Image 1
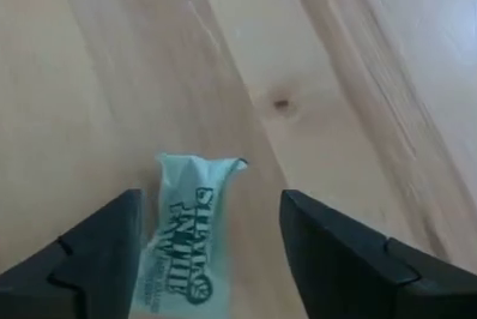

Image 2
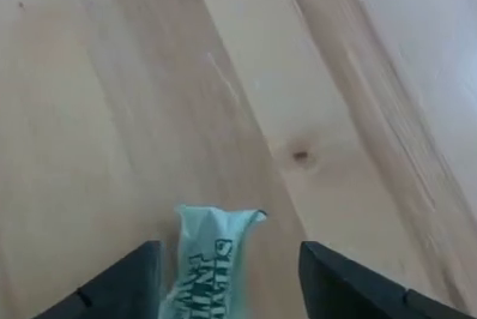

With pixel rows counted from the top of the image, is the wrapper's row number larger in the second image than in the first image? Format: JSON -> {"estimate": "yes"}
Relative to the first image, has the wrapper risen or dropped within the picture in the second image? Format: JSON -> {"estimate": "dropped"}
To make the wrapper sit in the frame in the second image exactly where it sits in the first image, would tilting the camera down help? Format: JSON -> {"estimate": "yes"}
